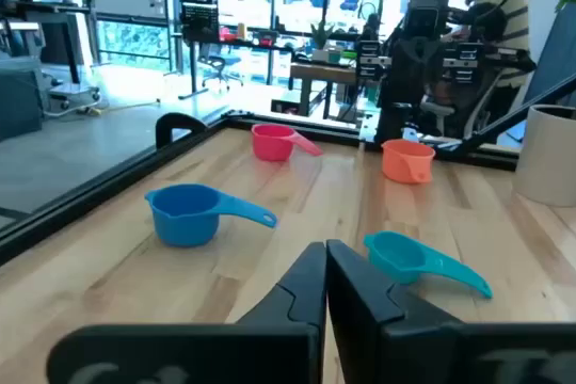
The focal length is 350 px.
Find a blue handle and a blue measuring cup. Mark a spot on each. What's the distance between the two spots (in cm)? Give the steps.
Blue handle: pixel (236, 207), depth ≈ 37.8 cm
Blue measuring cup: pixel (188, 225), depth ≈ 36.4 cm
Difference in the image plane ≈ 5.2 cm
Depth difference = 37.8 - 36.4 = 1.4 cm
Total distance = √(difference in the image plane² + depth difference²) = √(5.2² + 1.4²) = 5.4 cm
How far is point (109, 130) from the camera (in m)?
3.308
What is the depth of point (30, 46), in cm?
338.4
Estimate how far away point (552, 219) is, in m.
0.515
